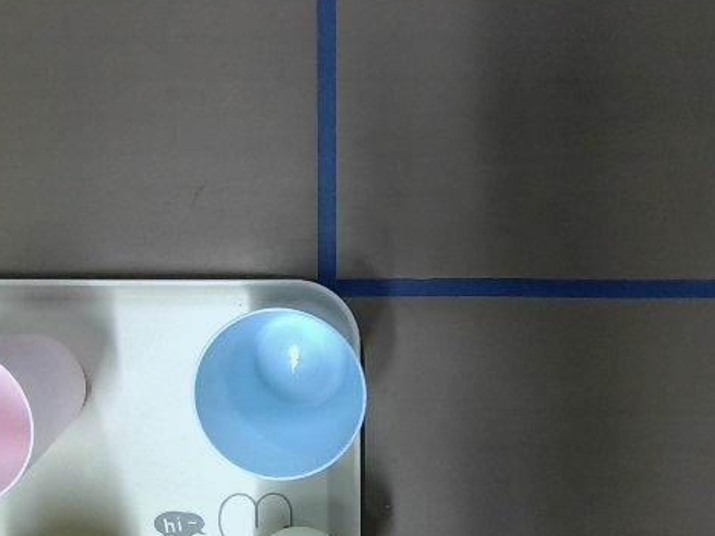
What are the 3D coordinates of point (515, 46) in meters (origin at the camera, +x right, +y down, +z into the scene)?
(0.083, -0.116, 0.377)

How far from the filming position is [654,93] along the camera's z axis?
37.7 centimetres

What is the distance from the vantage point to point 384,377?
392mm

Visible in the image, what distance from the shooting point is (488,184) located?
1.253 feet

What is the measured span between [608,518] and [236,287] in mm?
245

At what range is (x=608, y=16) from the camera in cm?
37.5

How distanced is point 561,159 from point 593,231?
4.2 centimetres

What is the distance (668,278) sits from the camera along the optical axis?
1.257ft

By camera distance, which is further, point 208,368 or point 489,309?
point 489,309

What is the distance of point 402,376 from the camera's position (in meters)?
0.391

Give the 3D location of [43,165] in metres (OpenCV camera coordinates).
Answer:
(-0.170, -0.055, 0.386)

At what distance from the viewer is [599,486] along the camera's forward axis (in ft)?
1.285

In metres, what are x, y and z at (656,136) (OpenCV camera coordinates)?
(0.158, -0.069, 0.378)

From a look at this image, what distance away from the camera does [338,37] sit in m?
0.379

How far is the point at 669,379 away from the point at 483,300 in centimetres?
11.1

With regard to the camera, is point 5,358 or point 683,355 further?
point 683,355

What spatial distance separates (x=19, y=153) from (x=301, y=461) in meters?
0.227

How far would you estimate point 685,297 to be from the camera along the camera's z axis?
1.257ft

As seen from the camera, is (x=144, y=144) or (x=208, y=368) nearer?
(x=208, y=368)

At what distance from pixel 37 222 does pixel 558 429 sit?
1.013 feet

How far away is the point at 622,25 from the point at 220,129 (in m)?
0.217
